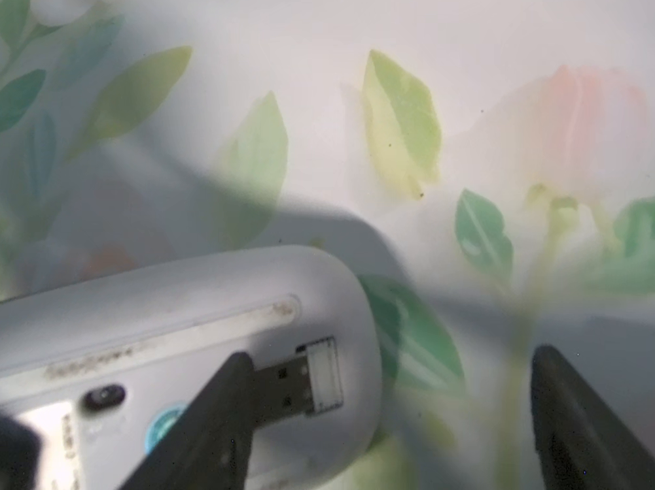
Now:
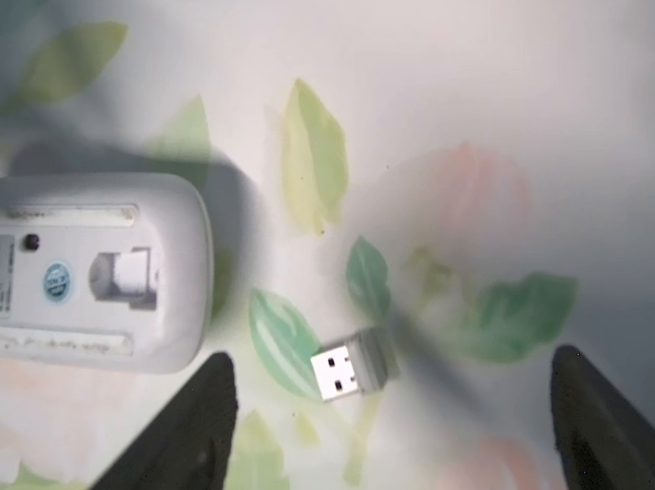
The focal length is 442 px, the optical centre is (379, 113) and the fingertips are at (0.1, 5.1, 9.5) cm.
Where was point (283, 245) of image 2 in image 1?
[379, 219]
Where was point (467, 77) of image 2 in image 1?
[549, 5]
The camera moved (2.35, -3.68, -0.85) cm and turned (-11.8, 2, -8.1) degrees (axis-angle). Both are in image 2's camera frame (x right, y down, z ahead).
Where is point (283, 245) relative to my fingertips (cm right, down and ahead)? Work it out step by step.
In image 1: (379, 219)
Lens distortion: small
Corrected for the turn = (379, 219) rotated by (11.8, -2, 8.1) degrees = (356, 124)
Shift in y = 124 - 245 = -121 px
Pixels from centre = 124 - 113 = 11 px
Depth = (focal length * move down - pixels from centre * move ahead) / shift = (442 * (-3.68) - 11 * (-0.85)) / (-121) = (-1626.56 - (-9.35)) / (-121) = -1617.21 / (-121) = 13.4 cm
Right of the camera ≈ -2.9 cm
Down from the camera ≈ 3.7 cm
From the fingertips = (right, down, depth) - fingertips = (-2.9, 3.7, 13.4) - (0.1, 5.1, 9.5) = (-3.0, -1.4, 3.9) cm
Would closing now pinch that exact spot? no
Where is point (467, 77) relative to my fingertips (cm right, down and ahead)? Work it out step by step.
In image 1: (549, 5)
Lens distortion: small
Corrected for the turn = (549, 5) rotated by (11.8, -2, 8.1) degrees = (563, -69)
Shift in y = -69 - 77 = -146 px
Pixels from centre = -69 - 113 = -182 px
Depth = (focal length * move down - pixels from centre * move ahead) / shift = (442 * (-3.68) - (-182) * (-0.85)) / (-146) = (-1626.56 - 154.7) / (-146) = -1781.26 / (-146) = 12.2 cm
Right of the camera = (x - centre x) * depth / focal length = (467 - 379) * 12.2 / 442 = 2.4 cm
Down from the camera = (y - centre y) * depth / focal length = (77 - 113) * 12.2 / 442 = -1.0 cm
From the fingertips = (right, down, depth) - fingertips = (2.4, -1.0, 12.2) - (0.1, 5.1, 9.5) = (2.3, -6.1, 2.7) cm
Would closing now pinch that exact spot? no
